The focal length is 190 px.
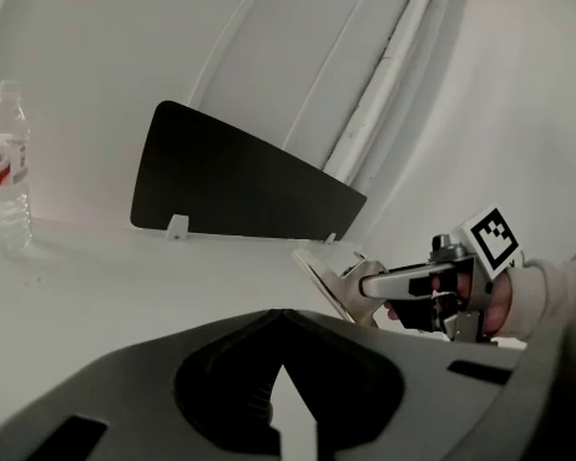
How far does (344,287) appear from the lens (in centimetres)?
21.4

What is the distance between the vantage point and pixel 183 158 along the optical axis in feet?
1.007

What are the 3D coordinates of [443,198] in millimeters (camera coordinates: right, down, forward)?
(822, -159, 836)

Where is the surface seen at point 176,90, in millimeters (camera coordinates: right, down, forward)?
(-223, -282, 286)

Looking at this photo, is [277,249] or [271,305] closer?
[271,305]

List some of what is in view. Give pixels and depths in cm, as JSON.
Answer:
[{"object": "dark panel", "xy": [243, 183], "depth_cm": 42.4}]

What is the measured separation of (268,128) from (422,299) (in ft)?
1.671

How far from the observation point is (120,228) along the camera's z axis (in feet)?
1.054

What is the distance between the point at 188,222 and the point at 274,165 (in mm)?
246

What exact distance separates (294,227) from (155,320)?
0.487 m

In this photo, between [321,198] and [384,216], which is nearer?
[321,198]

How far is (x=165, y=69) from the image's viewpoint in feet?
0.809

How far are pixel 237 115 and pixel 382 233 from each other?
96.7 centimetres

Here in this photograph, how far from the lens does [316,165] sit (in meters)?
0.686

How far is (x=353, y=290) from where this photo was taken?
21.4cm

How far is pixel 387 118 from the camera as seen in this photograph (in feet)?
2.308

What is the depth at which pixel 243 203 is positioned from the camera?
45.8 centimetres

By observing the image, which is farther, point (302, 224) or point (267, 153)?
point (302, 224)
